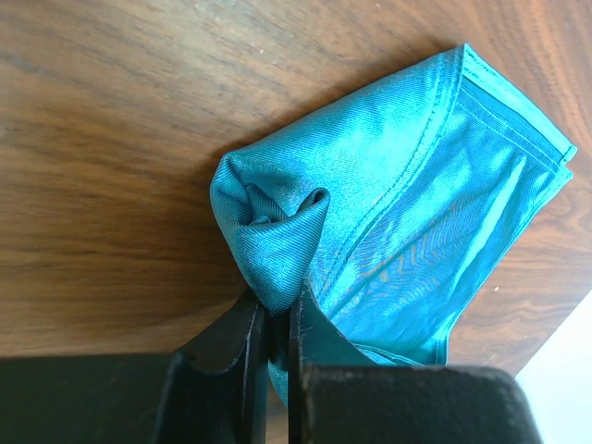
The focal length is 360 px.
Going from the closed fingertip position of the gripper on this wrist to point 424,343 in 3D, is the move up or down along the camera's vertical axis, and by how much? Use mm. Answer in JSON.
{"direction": "down", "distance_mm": 67}

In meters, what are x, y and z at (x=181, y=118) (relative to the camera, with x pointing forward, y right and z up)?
(0.100, -0.033, 0.030)

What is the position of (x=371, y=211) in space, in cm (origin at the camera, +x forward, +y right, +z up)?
(16.2, 3.1, 0.6)

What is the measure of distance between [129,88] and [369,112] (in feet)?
0.254

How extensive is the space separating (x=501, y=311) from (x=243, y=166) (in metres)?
0.343

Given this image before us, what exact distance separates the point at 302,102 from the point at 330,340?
0.075 m

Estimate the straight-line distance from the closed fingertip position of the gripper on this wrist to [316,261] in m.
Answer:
0.021

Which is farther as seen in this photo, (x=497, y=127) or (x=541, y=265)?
(x=541, y=265)

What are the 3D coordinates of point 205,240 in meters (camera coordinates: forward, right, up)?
(0.126, -0.034, -0.005)

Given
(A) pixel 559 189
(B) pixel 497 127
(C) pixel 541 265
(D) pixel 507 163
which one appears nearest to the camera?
(B) pixel 497 127

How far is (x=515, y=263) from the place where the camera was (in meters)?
0.303

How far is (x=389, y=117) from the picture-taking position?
0.134 m

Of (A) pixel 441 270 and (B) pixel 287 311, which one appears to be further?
(A) pixel 441 270

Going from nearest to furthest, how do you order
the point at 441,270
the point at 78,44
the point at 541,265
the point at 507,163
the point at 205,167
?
the point at 78,44, the point at 205,167, the point at 507,163, the point at 441,270, the point at 541,265

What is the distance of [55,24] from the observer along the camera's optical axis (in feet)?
0.249

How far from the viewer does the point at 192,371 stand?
0.131ft

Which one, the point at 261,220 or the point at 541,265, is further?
the point at 541,265

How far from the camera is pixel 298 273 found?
120mm

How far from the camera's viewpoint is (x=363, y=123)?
12.9 centimetres

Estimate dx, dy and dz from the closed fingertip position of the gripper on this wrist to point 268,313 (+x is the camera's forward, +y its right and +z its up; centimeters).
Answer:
(-2.9, -0.3, -0.5)

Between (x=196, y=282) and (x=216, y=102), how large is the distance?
66mm

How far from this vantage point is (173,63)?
0.091 meters

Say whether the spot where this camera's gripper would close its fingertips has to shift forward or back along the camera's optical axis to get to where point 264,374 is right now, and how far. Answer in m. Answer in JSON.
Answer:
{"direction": "back", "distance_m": 0.029}

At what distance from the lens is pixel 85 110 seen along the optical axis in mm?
87

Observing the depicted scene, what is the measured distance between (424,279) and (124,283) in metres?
0.176

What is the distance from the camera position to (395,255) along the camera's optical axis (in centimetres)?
19.4

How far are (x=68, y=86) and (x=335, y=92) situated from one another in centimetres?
7.7
